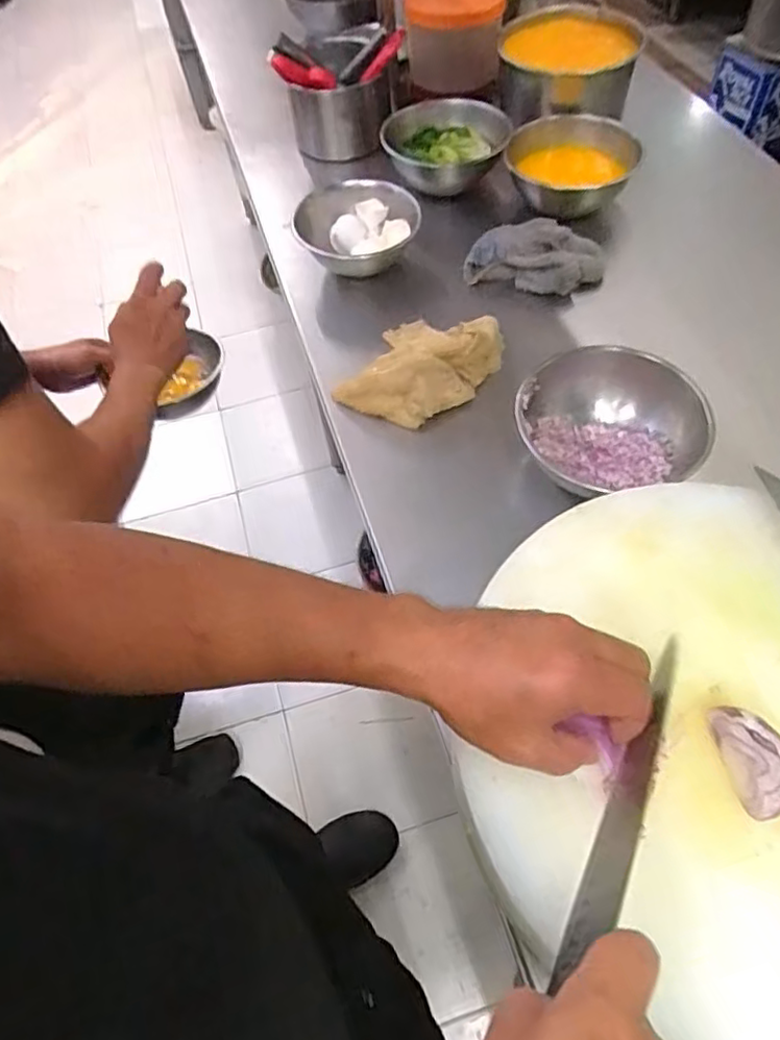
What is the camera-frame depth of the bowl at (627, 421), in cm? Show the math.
Edges: (514, 420), (714, 420)
Physical size across the view ≈ 19.0 cm
Size in pixels = 714 − 514 = 200 px
Focal length ≈ 650 px
Depth = focal length × physical size / size in pixels = 650 × 19.0 / 200 = 61.8 cm
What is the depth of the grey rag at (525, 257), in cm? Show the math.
Edges: (471, 247), (605, 267)
Physical size across the view ≈ 16.8 cm
Size in pixels = √((605 − 471)² + (267 − 247)²) = 135 px
Depth = focal length × physical size / size in pixels = 650 × 16.8 / 135 = 80.9 cm
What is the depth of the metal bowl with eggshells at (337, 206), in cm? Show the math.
Edges: (290, 225), (420, 225)
Physical size across the view ≈ 16.8 cm
Size in pixels = 420 − 290 = 130 px
Depth = focal length × physical size / size in pixels = 650 × 16.8 / 130 = 84.0 cm
